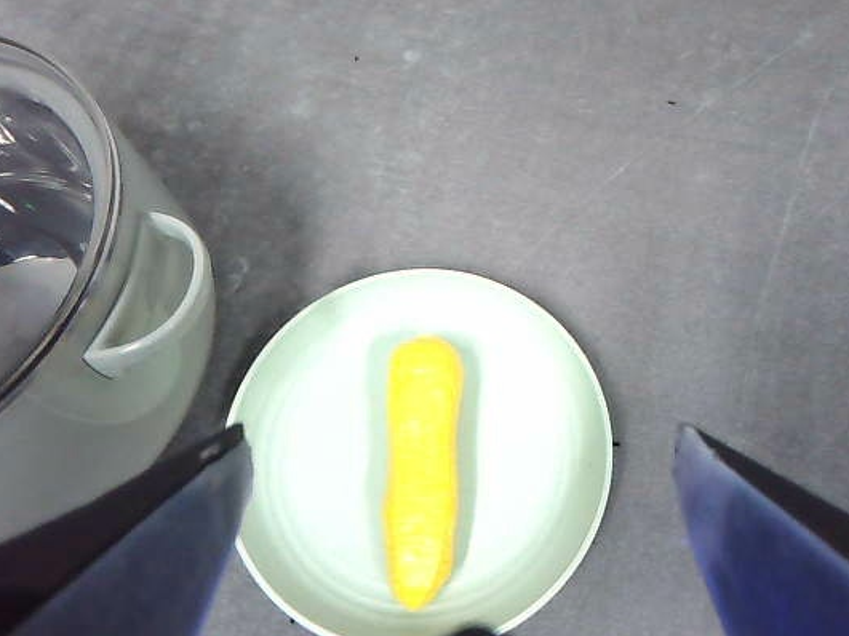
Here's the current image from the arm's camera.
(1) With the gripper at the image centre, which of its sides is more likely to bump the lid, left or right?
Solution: Left
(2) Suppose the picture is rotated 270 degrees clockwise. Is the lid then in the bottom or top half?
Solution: Bottom
